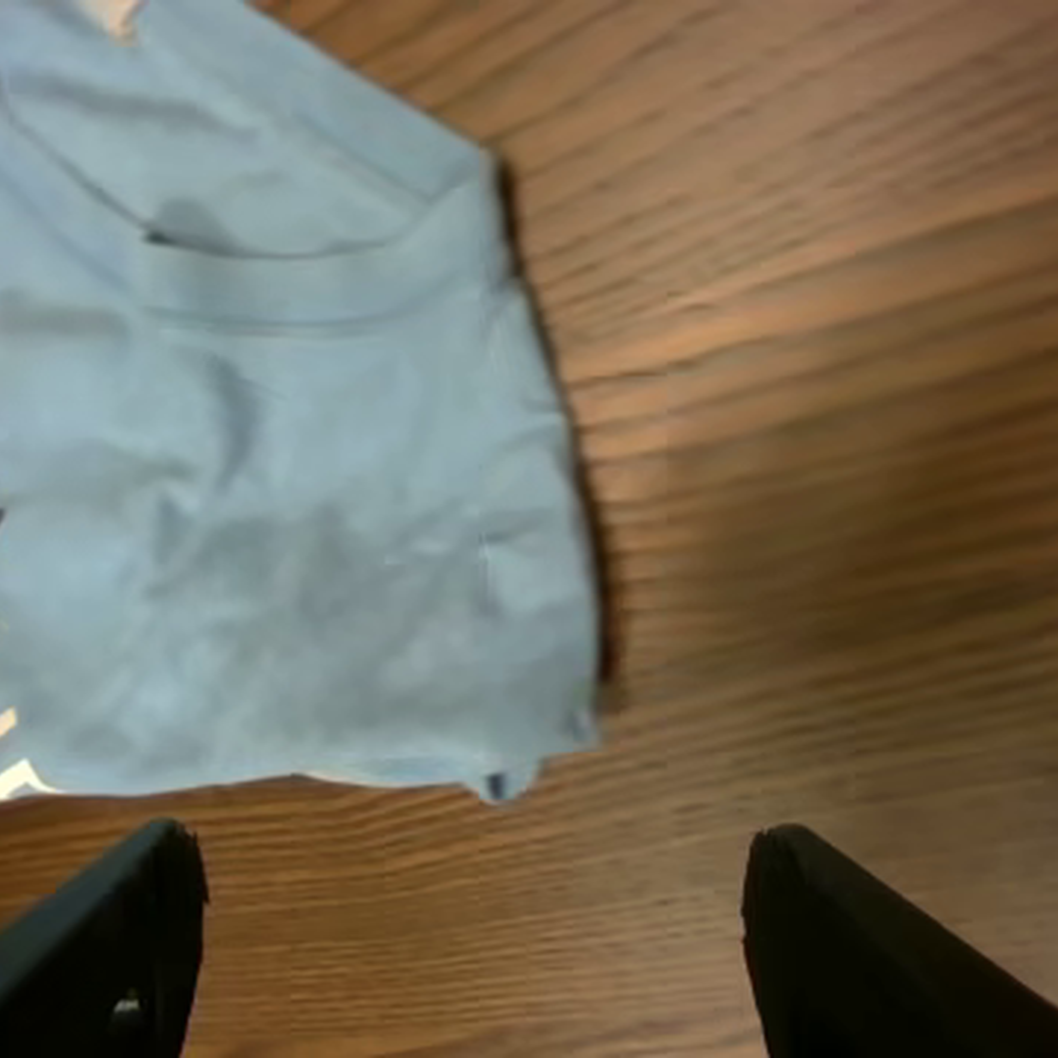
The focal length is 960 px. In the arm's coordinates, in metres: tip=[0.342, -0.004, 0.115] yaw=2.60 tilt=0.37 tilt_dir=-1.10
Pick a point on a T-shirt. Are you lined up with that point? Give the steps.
T-shirt: pixel (57, 465)
Spot straight below the gripper: (653, 558)
Error right in the picture ~ -0.161 m
Error up in the picture ~ 0.010 m
Picture right, in the arm's axes = (cos(yaw), sin(yaw)) = (cos(2.60), sin(2.60)) = (-0.857, 0.516)
Picture up, in the arm's axes = (-sin(yaw), cos(yaw)) = (-0.516, -0.857)
Move = error right * picture right + error up * picture up = -0.161 * (-0.857, 0.516) + 0.010 * (-0.516, -0.857) = (0.133, -0.092) m
Target = tip + move = (0.342, -0.004) + (0.133, -0.092) = (0.475, -0.096) m
Length of the move = sqrt(0.133**2 + (-0.092)**2) = 0.162 m
Lined up (within 0.02 m)? 0.162 >= 0.02, so no
